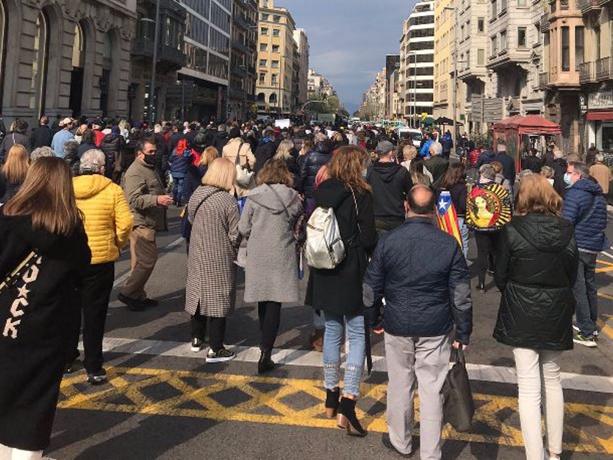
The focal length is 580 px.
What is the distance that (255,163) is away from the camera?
1221 cm

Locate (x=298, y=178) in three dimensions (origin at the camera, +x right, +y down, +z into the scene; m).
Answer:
(-0.14, -0.93, 10.46)

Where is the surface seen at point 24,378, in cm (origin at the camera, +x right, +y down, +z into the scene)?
(-149, 79, 305)

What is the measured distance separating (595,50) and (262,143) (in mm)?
27335

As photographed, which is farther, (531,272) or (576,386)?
(576,386)

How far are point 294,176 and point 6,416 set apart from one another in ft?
26.6

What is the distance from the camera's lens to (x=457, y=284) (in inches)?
144

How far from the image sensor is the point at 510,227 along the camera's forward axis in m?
3.89

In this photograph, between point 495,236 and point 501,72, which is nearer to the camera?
point 495,236

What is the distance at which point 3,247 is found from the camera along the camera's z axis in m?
3.08

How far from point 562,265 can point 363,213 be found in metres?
1.54

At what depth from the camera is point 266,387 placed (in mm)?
5008

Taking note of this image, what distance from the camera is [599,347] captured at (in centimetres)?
636

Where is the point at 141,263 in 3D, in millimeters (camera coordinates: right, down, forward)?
(-1993, 407, 6968)

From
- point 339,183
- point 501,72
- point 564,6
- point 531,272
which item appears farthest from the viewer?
point 501,72

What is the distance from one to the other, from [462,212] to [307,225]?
4.70 meters

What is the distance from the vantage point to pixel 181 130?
17.0 meters

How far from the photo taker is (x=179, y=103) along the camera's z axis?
1557 inches

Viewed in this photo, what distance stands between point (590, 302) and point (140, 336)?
501 centimetres

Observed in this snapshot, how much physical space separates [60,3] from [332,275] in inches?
974

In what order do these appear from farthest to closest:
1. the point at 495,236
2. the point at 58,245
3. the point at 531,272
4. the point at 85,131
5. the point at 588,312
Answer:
the point at 85,131 → the point at 495,236 → the point at 588,312 → the point at 531,272 → the point at 58,245

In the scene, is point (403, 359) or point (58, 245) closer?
point (58, 245)

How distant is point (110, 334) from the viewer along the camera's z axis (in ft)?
20.7
